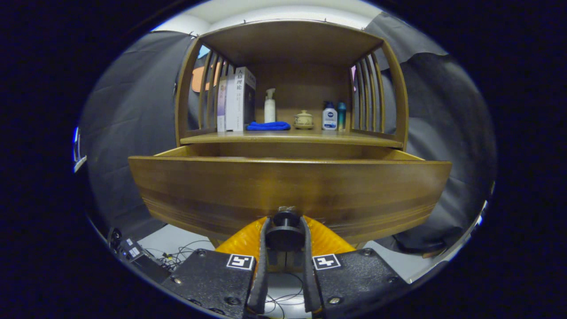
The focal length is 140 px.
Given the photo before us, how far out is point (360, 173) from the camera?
0.14m

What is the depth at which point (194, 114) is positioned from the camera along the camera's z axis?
2.902ft

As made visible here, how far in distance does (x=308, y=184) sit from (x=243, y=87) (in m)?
0.44

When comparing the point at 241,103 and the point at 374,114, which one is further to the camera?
the point at 241,103

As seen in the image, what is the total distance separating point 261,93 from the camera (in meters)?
0.56

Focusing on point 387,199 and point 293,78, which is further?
point 293,78

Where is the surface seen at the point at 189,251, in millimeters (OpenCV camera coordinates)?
(-358, 374, 315)

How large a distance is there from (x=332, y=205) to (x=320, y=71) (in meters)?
0.65

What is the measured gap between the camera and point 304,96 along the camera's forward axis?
0.56m

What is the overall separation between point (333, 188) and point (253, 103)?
55.0cm

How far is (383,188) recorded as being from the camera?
14.7 cm

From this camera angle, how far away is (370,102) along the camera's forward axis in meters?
0.40

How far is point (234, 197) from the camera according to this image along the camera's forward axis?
145 millimetres

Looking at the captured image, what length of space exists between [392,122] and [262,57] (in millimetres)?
928

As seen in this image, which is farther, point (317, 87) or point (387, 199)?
point (317, 87)

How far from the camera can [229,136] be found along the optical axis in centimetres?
27.7

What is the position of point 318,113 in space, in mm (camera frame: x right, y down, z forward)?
(134, -242, 579)

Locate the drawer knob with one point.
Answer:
(285, 233)
